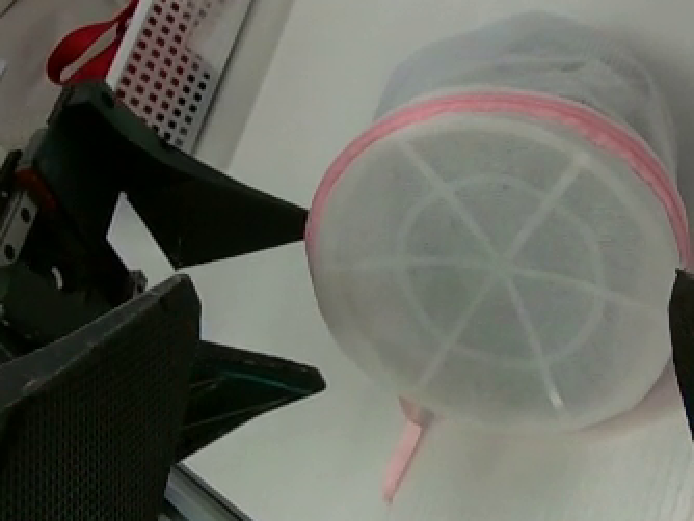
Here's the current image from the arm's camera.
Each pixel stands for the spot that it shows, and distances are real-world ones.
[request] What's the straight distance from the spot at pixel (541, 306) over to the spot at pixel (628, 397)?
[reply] 5.2cm
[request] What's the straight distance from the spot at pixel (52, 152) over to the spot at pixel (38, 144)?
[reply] 0.6cm
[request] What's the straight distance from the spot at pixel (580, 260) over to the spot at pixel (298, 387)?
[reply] 11.6cm
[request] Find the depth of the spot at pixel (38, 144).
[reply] 32.4cm
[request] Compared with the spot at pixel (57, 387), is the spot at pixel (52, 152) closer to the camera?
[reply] nope
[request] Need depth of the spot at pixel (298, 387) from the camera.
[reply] 31.4cm
